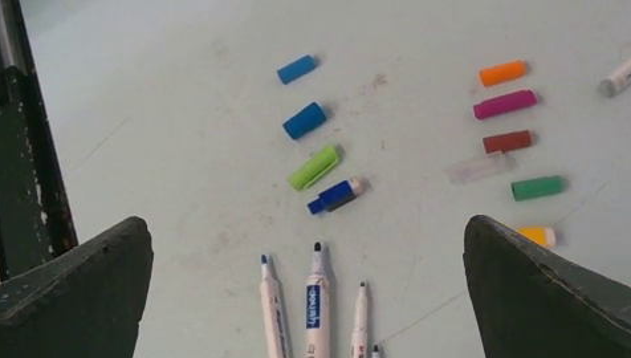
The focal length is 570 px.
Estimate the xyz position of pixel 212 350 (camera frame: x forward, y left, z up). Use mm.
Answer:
(386, 69, -115)

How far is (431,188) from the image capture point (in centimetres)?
39.8

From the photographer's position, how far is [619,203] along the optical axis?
1.202 ft

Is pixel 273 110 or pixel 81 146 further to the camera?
pixel 81 146

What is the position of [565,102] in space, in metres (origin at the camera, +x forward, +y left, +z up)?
(0.402, -0.176, 0.054)

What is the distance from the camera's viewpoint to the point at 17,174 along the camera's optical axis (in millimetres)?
481

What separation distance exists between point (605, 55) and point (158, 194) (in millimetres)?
349

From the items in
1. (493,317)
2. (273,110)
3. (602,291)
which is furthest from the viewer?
(273,110)

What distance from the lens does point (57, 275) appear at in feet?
0.339

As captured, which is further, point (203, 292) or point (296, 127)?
point (296, 127)

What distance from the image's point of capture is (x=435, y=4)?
1.509ft

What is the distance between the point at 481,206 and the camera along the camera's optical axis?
386 mm

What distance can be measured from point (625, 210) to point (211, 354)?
0.285 m

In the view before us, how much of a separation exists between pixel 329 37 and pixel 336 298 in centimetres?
21.5

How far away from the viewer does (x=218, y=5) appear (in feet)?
1.683

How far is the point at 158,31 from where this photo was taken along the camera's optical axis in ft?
1.693

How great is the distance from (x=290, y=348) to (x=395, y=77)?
214 mm

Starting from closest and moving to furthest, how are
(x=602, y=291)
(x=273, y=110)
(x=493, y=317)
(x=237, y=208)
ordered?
(x=602, y=291), (x=493, y=317), (x=237, y=208), (x=273, y=110)

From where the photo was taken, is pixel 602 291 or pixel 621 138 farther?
pixel 621 138

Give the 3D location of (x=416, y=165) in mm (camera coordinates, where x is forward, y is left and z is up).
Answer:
(408, -72, 10)

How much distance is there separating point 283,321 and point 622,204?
0.232 meters

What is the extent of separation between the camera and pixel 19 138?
19.56 inches

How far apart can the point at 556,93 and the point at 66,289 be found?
383mm
